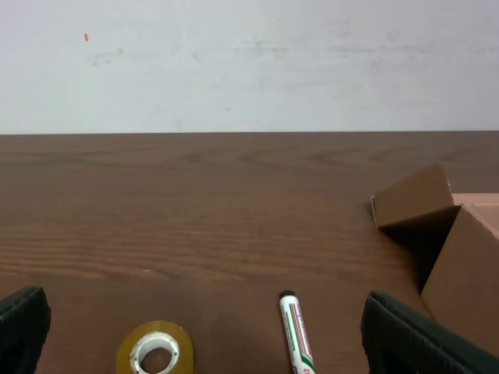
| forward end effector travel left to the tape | 4 inches |
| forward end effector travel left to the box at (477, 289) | 4 inches |
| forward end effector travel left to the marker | 5 inches |
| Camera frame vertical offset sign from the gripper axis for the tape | down |
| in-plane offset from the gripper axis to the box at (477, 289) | right: 7 inches / down: 4 inches |
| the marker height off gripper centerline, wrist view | down: 5 inches |
